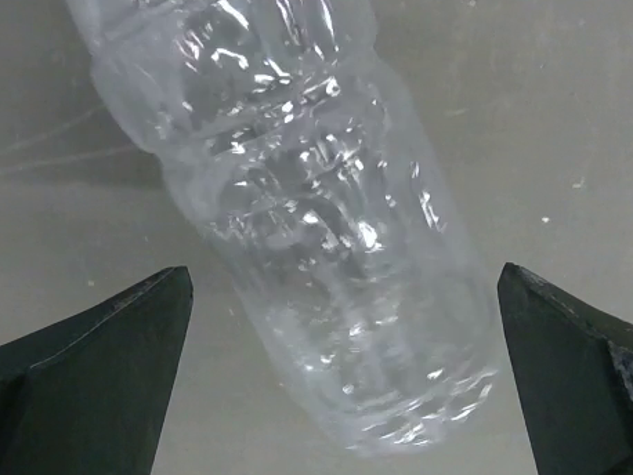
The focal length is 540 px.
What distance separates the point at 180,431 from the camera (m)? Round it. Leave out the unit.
0.22

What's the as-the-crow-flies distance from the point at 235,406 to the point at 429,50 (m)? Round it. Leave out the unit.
0.15

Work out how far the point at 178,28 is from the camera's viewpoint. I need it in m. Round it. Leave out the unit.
0.14

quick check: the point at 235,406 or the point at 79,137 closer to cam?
point at 79,137

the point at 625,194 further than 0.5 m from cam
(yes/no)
No.

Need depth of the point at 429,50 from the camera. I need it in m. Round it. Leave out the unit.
0.16

